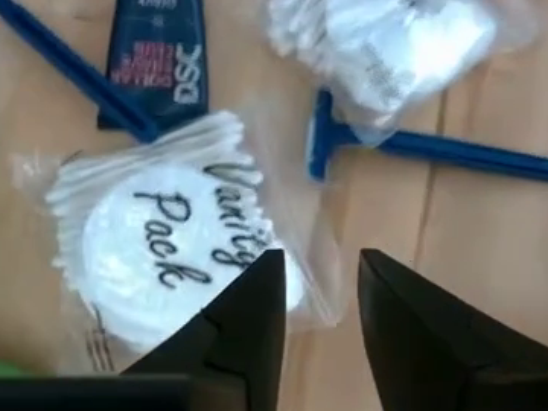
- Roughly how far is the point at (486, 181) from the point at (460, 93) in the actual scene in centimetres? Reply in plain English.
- They're about 4.1 cm apart.
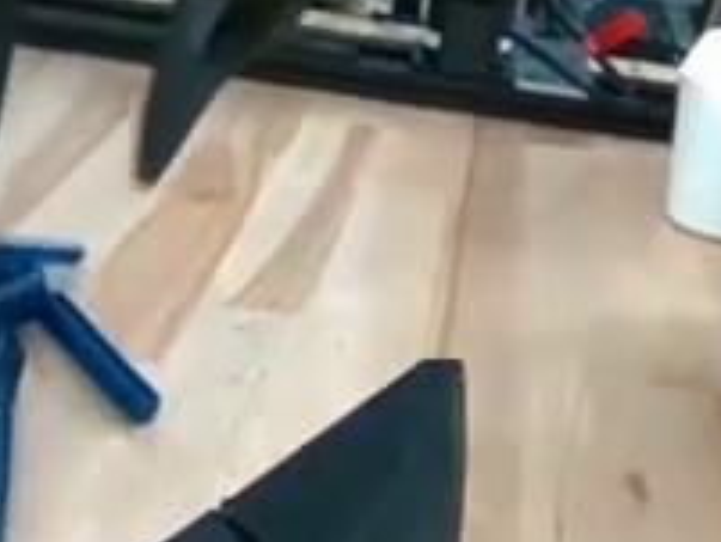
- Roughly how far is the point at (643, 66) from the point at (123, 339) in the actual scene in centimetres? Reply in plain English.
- They're about 45.8 cm apart.
